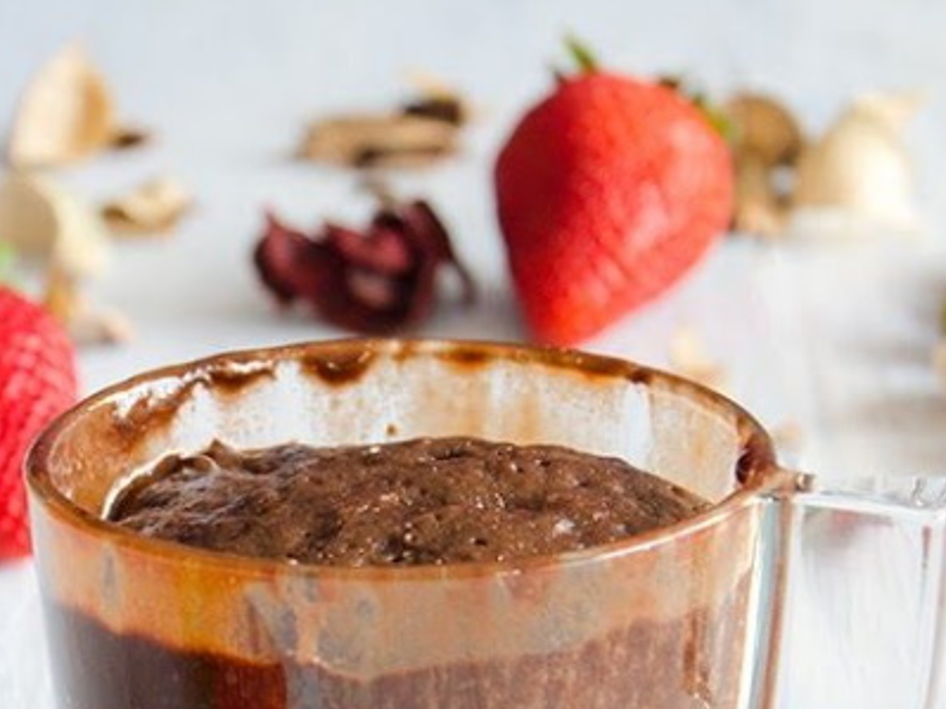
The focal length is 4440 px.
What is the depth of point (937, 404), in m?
0.679
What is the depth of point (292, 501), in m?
0.481
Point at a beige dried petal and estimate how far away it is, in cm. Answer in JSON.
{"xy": [378, 141], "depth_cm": 79.8}
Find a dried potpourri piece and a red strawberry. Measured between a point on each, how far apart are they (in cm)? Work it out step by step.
Dried potpourri piece: pixel (363, 269), depth ≈ 71.5 cm
Red strawberry: pixel (608, 200), depth ≈ 69.1 cm
Difference across the image ≈ 3.8 cm
Depth difference = 71.5 − 69.1 = 2.4 cm
Total distance = √(difference across the image² + depth difference²) = √(3.8² + 2.4²) = 4.5 cm
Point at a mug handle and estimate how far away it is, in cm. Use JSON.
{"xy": [849, 615], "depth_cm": 60.5}
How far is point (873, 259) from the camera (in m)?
0.736
